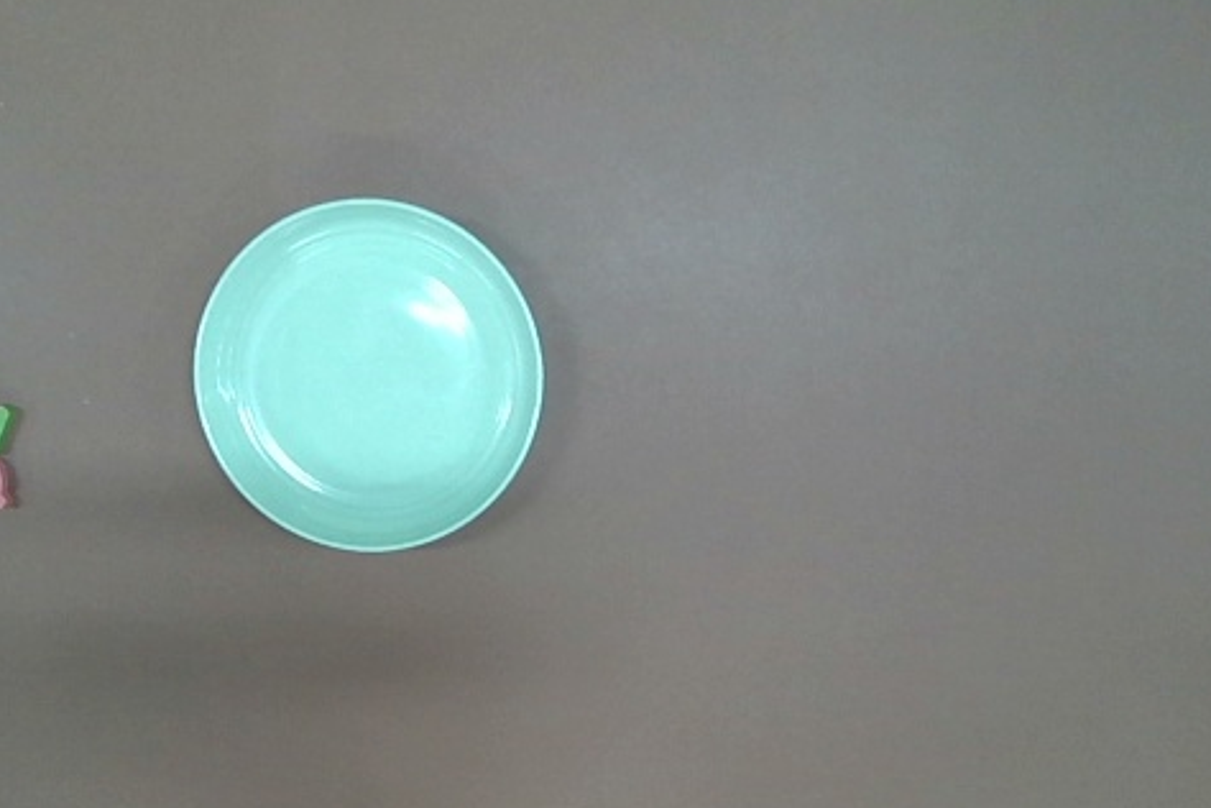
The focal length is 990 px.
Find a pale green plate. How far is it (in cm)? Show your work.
Pixel: (371, 377)
Edge pixels: (369, 200), (369, 551)
Span in pixels = 551 − 200 = 351 px
Physical span ≈ 19.9 cm
Depth = focal length × physical span ÷ span in pixels = 990 × 19.9 ÷ 351 = 56.1 cm
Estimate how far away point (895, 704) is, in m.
0.621
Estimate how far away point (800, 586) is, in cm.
60.8
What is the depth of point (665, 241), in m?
0.571
